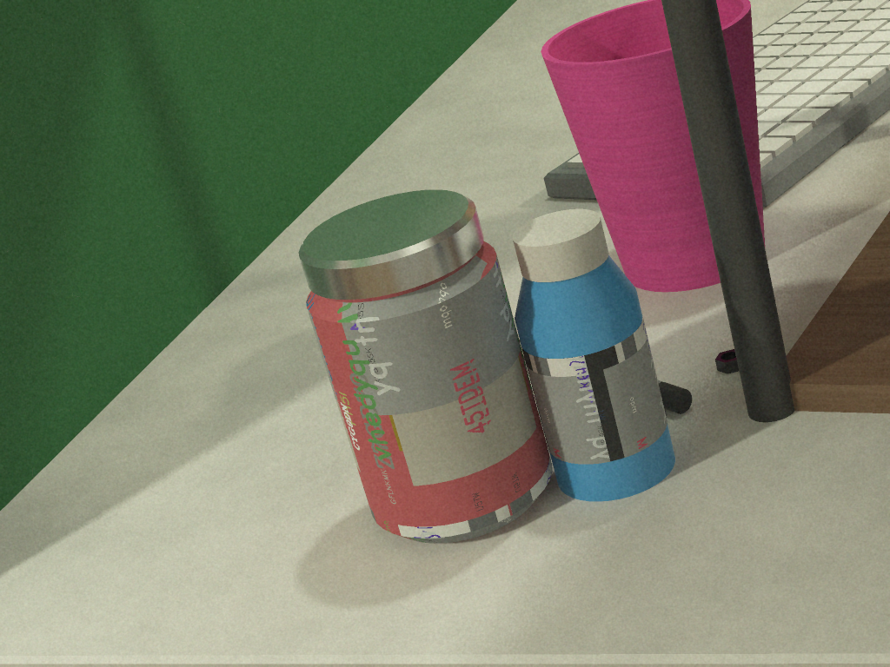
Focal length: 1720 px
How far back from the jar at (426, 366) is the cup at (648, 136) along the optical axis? Something like 13.8 centimeters.
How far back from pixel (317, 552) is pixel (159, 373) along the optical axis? Something like 19.2 centimeters.
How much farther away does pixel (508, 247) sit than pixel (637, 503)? Roughly 24.9 centimeters.
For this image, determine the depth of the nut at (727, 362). 64.9 centimeters or so.
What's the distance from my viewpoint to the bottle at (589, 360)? Its depth is about 56.7 centimeters.
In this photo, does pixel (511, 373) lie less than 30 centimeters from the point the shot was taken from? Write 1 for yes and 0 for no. 0
